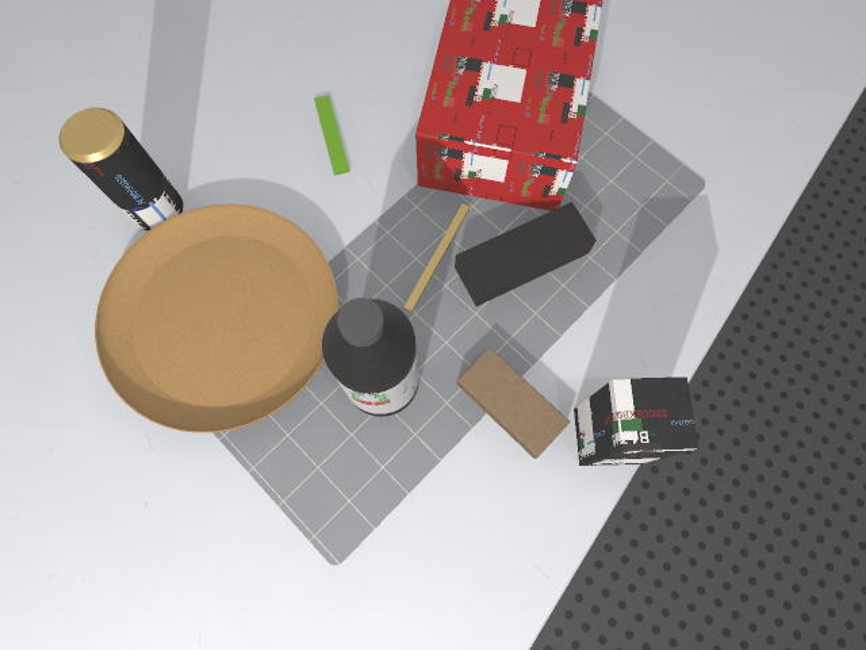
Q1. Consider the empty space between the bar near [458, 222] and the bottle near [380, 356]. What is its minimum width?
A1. 1.4 inches.

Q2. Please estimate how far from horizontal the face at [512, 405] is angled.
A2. 0 deg.

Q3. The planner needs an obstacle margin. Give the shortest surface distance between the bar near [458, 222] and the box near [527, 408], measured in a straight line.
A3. 3.1 inches.

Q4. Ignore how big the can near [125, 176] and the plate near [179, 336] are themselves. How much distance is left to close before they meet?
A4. 0.2 inches.

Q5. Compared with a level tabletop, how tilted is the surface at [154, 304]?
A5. 0 deg.

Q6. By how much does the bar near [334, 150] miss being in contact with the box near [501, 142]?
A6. 2.9 inches.

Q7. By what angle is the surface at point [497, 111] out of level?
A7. 0 deg.

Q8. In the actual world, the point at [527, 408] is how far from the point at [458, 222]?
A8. 7.8 inches.

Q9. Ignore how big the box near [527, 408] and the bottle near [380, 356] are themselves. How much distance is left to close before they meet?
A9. 1.4 inches.

